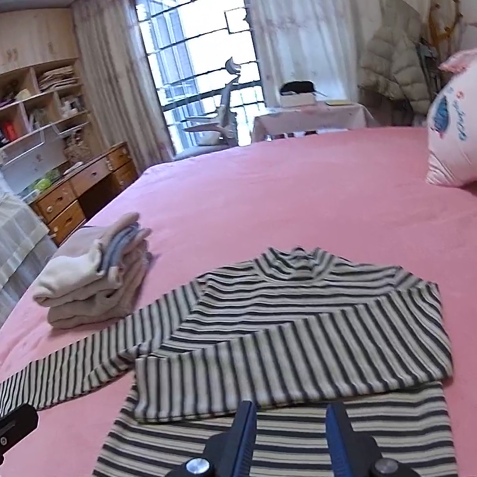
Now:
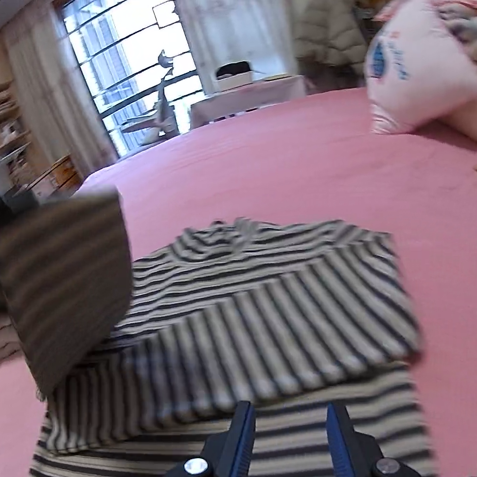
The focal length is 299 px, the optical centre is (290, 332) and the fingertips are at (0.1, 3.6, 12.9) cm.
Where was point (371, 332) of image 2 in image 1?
[420, 358]
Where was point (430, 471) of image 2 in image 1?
[451, 472]
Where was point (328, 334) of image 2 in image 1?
[389, 355]
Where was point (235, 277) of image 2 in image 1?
[316, 300]
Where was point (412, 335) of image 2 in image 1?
[448, 365]
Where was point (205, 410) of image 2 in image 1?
[297, 399]
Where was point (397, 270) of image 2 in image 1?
[441, 315]
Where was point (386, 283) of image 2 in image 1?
[432, 324]
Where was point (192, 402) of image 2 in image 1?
[284, 392]
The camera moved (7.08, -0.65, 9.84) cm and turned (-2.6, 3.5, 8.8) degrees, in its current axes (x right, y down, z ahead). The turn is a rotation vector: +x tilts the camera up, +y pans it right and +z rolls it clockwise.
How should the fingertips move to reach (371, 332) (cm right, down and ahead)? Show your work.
Match in image 1: (420, 358)
Lens distortion: too large to triangulate
Estimated depth ≈ 26.1 cm
Right of the camera ≈ 7.2 cm
Down from the camera ≈ 0.1 cm
From the fingertips = (right, down, depth) - fingertips = (7.2, 0.1, 26.1) - (0.1, 3.6, 12.9) = (7.1, -3.5, 13.2) cm
Between the fingers? no
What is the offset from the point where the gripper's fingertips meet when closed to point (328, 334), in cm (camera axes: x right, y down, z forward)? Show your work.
Match in image 1: (389, 355)
Lens distortion: too large to triangulate
Estimated depth ≈ 27.2 cm
Right of the camera = (x - centre x) × depth / focal length = (328 - 290) × 27.2 / 299 = 3.5 cm
Down from the camera = (y - centre y) × depth / focal length = (334 - 332) × 27.2 / 299 = 0.2 cm
From the fingertips = (right, down, depth) - fingertips = (3.5, 0.2, 27.2) - (0.1, 3.6, 12.9) = (3.4, -3.4, 14.3) cm
Between the fingers? no
